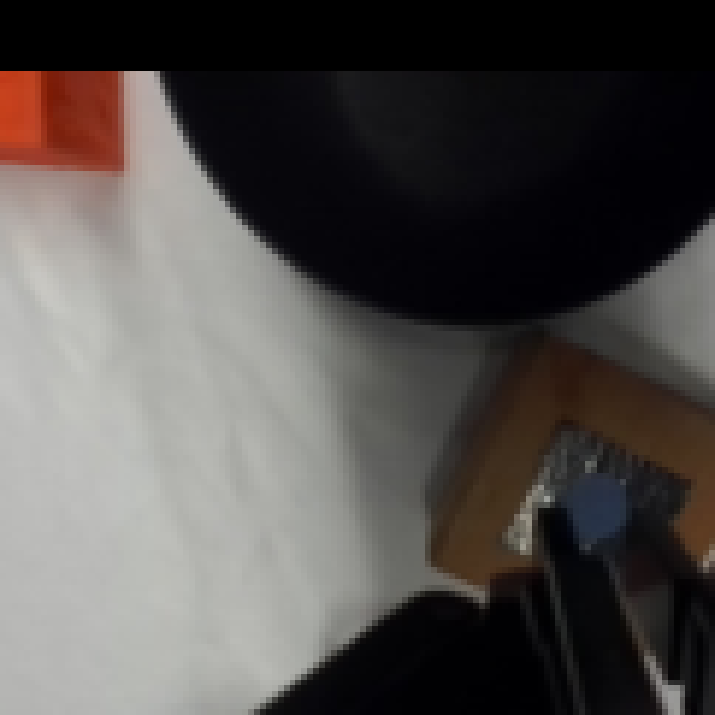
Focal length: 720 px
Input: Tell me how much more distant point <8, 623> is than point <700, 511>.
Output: roughly 0.079 meters
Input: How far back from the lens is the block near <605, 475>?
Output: roughly 0.229 meters
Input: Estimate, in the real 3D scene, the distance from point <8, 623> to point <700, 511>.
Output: roughly 0.276 meters
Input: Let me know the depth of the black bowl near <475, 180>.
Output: roughly 0.261 meters
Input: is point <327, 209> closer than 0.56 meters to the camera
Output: yes
